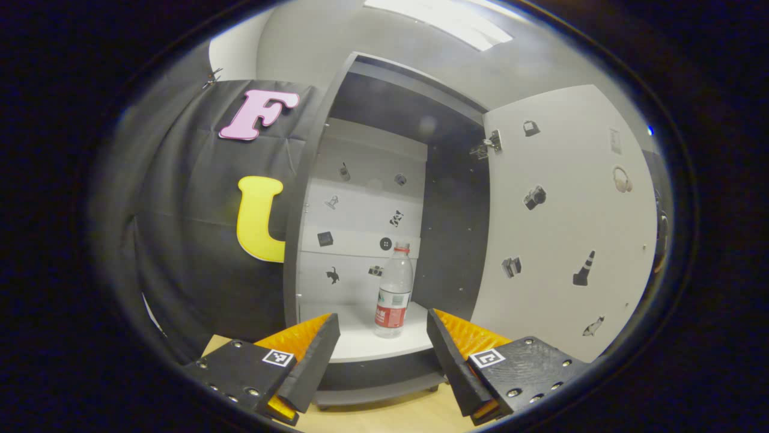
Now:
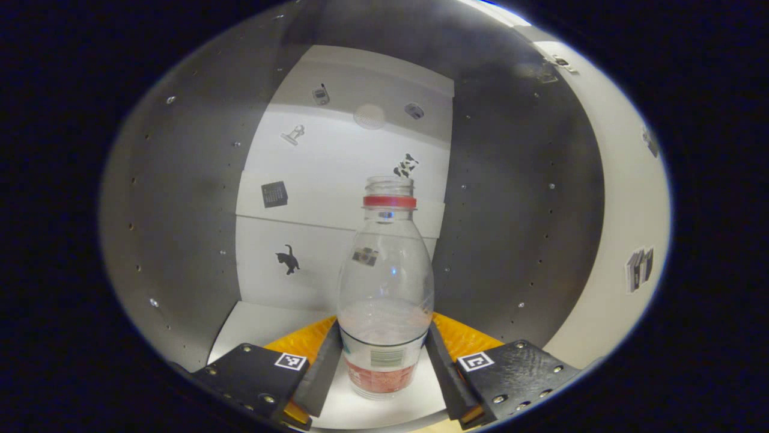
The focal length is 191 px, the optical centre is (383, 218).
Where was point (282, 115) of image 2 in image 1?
[322, 187]
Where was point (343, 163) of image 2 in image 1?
[362, 219]
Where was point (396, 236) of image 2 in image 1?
[399, 258]
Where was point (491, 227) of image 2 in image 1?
[444, 250]
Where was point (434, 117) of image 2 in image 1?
[413, 181]
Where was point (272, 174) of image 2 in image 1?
[322, 227]
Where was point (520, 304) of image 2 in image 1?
[460, 289]
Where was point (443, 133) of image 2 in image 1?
[418, 192]
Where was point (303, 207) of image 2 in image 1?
[341, 245]
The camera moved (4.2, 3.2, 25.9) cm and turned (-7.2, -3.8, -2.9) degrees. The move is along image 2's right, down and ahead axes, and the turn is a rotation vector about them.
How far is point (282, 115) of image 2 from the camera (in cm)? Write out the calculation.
In image 1: (322, 187)
Lens distortion: too large to triangulate
Estimated depth: about 25.0 cm
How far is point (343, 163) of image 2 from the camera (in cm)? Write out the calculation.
In image 1: (362, 219)
Lens distortion: too large to triangulate
Estimated depth: about 29.8 cm
